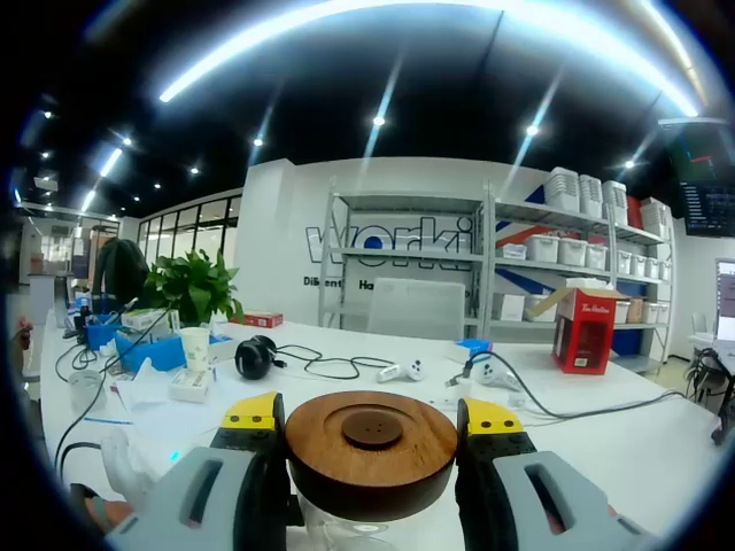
Say the depth of pixel (x=300, y=150). I need it in feet. A rough figure will do.
Answer:
9
depth from camera for the white controller at (x=396, y=371)
I need it in feet. A rough figure will do.
Answer:
2
Which has the larger distance to the camera, the cup at (x=195, y=346) or the potted plant at (x=195, y=293)?
Answer:
potted plant
Figure out whether the red box at (x=583, y=331) or the round brown wooden lid at (x=371, y=448) is nearer the camera.
Answer:
round brown wooden lid
